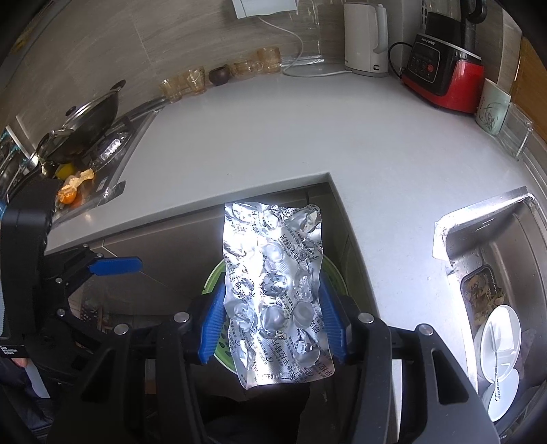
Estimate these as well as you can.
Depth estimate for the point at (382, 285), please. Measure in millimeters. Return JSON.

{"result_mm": 181}

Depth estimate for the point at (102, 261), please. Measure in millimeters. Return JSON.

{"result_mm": 149}

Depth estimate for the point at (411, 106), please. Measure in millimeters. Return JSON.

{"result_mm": 354}

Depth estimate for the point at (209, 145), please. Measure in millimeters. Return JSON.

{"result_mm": 360}

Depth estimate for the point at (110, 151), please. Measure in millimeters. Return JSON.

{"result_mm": 457}

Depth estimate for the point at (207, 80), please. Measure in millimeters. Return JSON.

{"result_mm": 579}

